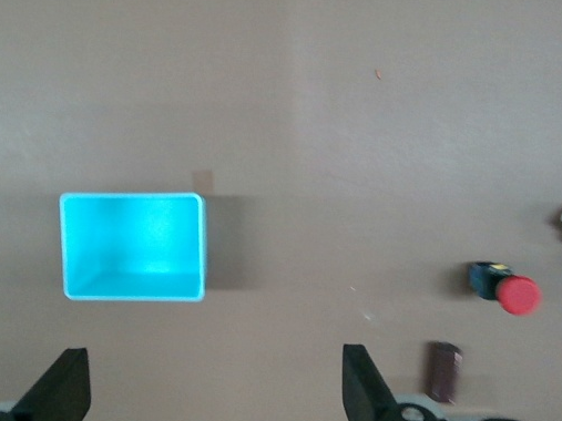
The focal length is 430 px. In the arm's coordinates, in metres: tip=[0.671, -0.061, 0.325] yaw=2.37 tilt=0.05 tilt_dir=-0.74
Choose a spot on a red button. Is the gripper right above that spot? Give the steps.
Red button: at (519, 294)
Spot straight below the gripper: (249, 222)
Gap right in the image ≈ 0.264 m
Gap up in the image ≈ -0.064 m
Image right, in the arm's axes = (cos(yaw), sin(yaw)) = (cos(2.37), sin(2.37)) = (-0.717, 0.697)
Image up, in the arm's axes = (-sin(yaw), cos(yaw)) = (-0.697, -0.717)
Move = gap right × image right + gap up × image up = 0.264 × (-0.717, 0.697) + (-0.064) × (-0.697, -0.717) = (-0.145, 0.230) m
Target = tip + move = (0.671, -0.061) + (-0.145, 0.230) = (0.526, 0.169) m
Distance to move = √((-0.145)² + 0.230²) = 0.272 m
Lined up (within 0.02 m)? 0.272 ≥ 0.02, so no
